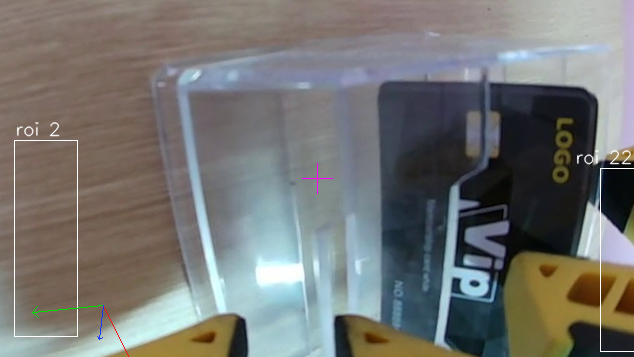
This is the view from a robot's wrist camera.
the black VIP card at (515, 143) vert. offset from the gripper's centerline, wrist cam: 4.1cm up.
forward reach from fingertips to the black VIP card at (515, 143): 1.7cm.
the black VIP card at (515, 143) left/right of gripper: Right.
